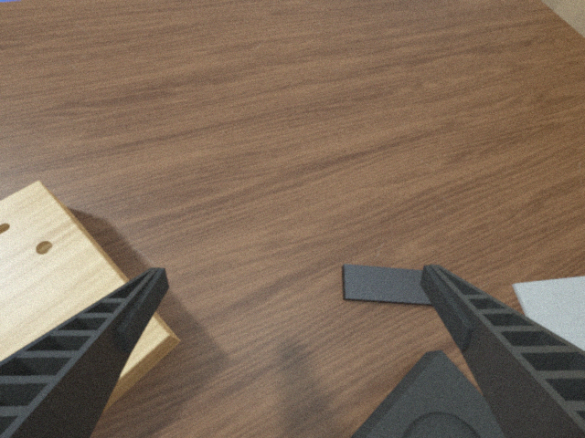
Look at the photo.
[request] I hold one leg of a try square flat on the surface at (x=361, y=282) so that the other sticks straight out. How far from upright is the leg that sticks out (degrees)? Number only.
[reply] 0
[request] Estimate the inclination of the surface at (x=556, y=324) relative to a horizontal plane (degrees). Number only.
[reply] 0
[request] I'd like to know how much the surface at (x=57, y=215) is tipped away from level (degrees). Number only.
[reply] 0
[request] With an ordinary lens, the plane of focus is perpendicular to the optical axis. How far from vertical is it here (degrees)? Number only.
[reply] 62
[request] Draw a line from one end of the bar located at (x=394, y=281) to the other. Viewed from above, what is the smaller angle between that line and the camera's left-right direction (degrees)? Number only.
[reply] 2
